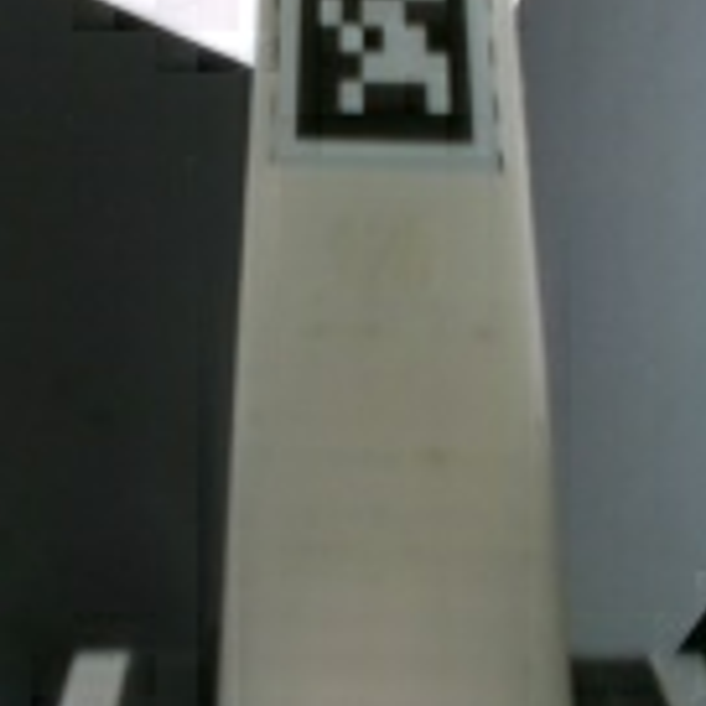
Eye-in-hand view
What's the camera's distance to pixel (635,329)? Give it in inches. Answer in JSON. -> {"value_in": 10.6}
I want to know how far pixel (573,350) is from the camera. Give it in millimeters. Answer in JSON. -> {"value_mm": 274}
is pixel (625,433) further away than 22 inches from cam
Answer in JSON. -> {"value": false}
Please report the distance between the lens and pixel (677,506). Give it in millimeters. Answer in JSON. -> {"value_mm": 313}
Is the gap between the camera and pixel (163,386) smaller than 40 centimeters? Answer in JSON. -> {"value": true}
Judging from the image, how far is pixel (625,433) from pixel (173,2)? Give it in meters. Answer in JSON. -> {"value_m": 0.188}
